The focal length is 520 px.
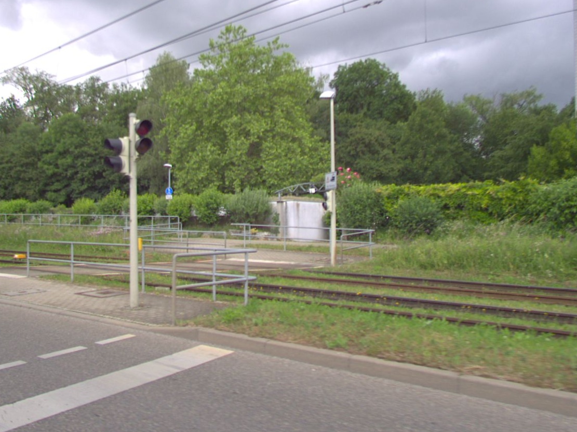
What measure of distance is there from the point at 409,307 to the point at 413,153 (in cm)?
6064

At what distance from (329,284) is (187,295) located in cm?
402

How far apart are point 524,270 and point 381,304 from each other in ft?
19.0

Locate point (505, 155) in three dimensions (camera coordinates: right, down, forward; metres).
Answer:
(30.44, -8.47, 78.89)

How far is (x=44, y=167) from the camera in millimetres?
65870

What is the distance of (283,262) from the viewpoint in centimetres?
1802

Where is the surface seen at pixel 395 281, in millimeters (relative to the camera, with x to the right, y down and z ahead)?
(2637, 1611, 13530)

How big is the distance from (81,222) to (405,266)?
80.4ft

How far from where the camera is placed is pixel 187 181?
4588cm

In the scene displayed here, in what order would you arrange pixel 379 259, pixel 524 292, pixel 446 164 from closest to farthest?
pixel 524 292 → pixel 379 259 → pixel 446 164

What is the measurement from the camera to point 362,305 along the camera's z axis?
32.9 feet

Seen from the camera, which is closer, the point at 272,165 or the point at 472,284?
the point at 472,284

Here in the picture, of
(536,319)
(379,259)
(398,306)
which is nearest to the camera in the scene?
(536,319)

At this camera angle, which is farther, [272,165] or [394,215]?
[272,165]

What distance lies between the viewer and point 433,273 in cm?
1496

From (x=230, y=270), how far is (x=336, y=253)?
523cm

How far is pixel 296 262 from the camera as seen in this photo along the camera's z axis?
709 inches

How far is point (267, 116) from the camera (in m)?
48.7

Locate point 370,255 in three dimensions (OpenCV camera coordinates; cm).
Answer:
(283, 136, 1887)

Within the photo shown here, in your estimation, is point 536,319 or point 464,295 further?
point 464,295

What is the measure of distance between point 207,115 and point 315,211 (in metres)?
23.8

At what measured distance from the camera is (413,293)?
11784 millimetres

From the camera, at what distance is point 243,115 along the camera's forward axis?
53.7m
